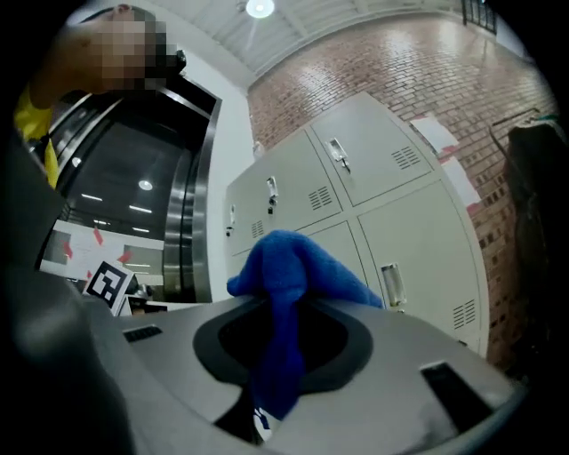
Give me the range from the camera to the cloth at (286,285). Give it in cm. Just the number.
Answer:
8.8
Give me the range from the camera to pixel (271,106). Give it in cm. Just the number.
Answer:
151.6
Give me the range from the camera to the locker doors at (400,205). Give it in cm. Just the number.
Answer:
28.0
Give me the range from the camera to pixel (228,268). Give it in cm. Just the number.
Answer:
63.8
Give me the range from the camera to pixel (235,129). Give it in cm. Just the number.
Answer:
127.3
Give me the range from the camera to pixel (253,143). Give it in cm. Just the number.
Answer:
151.1
